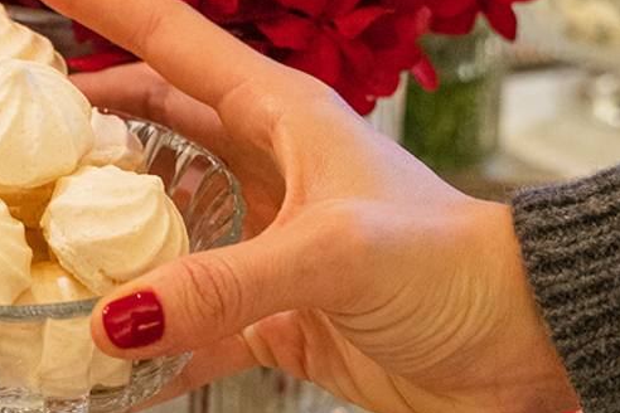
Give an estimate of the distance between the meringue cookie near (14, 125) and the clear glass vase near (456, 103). About 40.9 centimeters.
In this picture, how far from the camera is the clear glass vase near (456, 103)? Its depth is about 103.9 centimeters.
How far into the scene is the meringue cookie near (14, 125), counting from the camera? Looks like 66.7 centimeters.
